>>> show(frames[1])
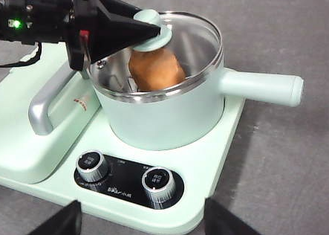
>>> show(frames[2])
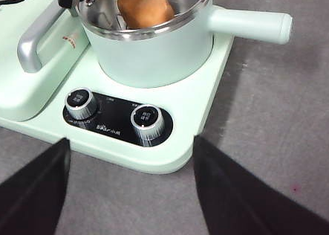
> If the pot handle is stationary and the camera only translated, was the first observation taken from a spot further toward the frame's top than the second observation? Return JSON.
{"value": "yes"}
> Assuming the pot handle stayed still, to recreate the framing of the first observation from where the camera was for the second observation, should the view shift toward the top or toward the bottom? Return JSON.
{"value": "toward the top"}
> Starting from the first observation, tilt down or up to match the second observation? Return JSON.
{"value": "down"}
